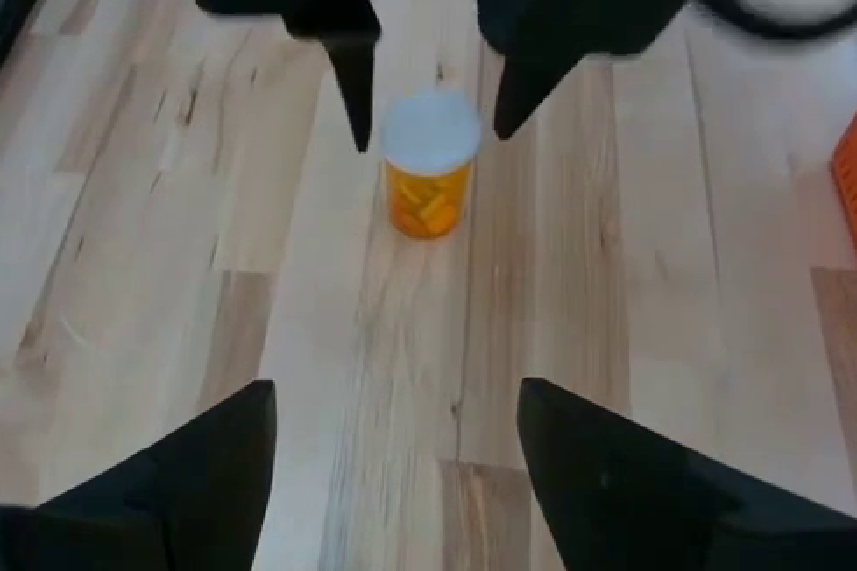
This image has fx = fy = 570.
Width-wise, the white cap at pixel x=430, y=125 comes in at 43 mm.
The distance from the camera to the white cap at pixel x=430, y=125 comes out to 250 mm.
